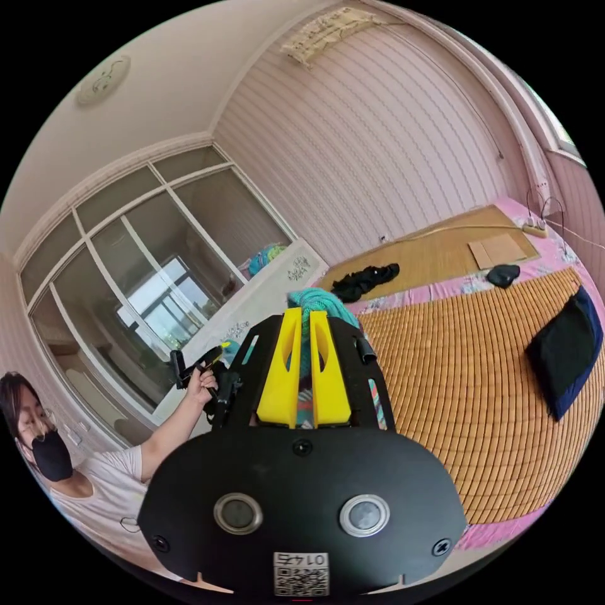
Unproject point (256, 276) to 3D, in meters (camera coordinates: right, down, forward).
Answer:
(-0.410, -0.301, 1.611)

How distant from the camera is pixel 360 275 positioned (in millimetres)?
1250

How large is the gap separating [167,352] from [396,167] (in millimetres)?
2397

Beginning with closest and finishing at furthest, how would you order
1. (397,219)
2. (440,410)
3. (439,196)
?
(440,410) < (439,196) < (397,219)

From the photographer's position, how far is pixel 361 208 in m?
1.506

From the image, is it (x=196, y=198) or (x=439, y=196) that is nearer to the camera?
(x=439, y=196)

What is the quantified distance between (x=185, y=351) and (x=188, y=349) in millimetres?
25

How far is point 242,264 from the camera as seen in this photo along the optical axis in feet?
5.712

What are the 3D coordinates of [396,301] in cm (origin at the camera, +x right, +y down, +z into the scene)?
(52.0, -3.8, 88.3)

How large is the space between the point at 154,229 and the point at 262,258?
116.5cm

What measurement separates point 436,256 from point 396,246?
1.732ft

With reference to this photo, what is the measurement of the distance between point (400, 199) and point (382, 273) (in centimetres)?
80.4

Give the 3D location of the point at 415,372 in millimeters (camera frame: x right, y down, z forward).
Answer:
(405, 223, 524)

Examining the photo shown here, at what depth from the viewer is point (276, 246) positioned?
196.5 centimetres

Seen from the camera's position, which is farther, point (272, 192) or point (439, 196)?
point (272, 192)

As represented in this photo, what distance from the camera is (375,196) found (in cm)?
135.3

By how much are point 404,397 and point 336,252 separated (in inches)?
70.31

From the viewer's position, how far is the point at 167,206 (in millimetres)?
1248

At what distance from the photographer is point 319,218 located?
180.0 cm

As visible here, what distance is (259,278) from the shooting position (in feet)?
5.318

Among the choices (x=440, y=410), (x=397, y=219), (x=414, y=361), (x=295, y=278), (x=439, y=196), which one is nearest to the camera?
(x=440, y=410)

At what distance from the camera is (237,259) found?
1.708 m
